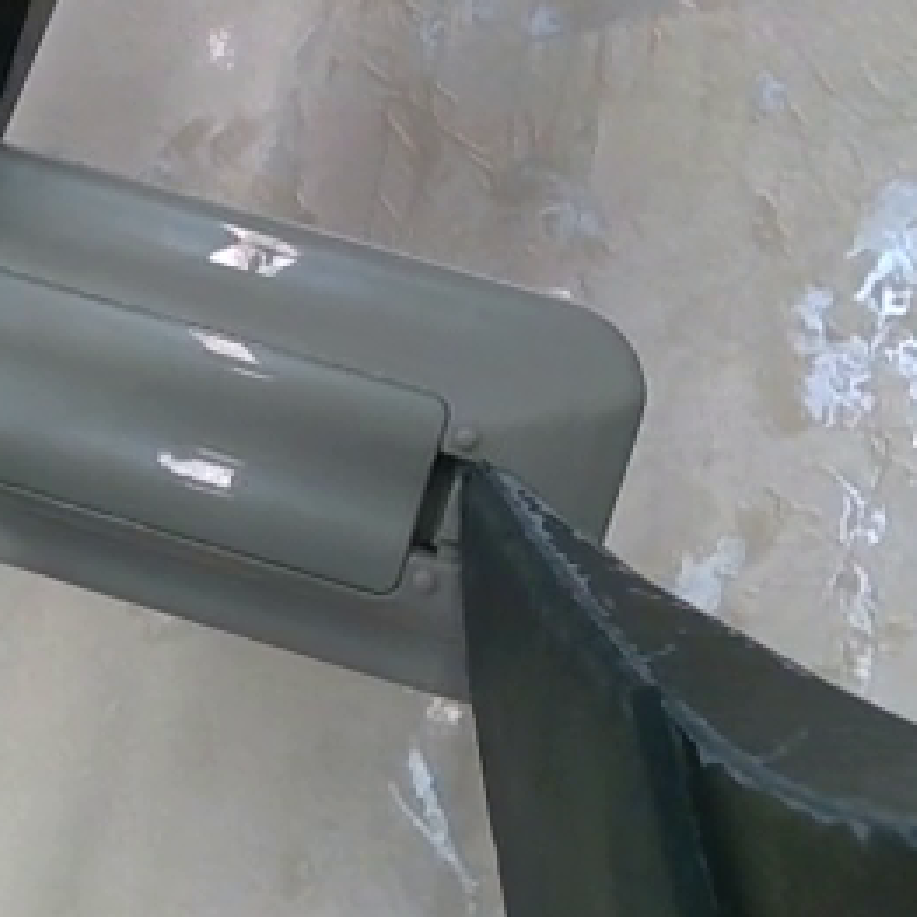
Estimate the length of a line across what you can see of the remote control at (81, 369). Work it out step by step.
True size ≈ 4.6 cm
Endpoints: (25, 568), (134, 188)
Size in pixels = sqrt((134 - 25)^2 + (568 - 188)^2) = 395 px
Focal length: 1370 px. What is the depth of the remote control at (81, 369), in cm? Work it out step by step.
Depth = focal length * true size / size in pixels = 1370 * 4.6 / 395 = 16.0 cm
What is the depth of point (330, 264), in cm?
15.5
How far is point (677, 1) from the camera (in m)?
0.31
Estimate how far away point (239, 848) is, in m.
0.28
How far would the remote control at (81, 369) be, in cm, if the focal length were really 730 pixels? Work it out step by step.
Depth = focal length * true size / size in pixels = 730 * 4.6 / 395 = 8.5 cm
